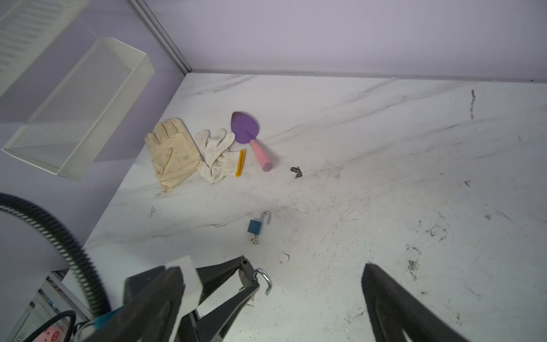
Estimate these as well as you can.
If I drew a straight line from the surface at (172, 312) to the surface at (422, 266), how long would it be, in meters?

~0.374 m

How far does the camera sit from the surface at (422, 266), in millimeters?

~307 mm

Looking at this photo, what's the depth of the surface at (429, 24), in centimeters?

~36.7 cm

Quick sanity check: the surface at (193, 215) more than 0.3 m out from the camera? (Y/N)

Y

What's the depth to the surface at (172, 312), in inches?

~3.4 in

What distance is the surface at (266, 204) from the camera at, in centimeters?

~42.5 cm

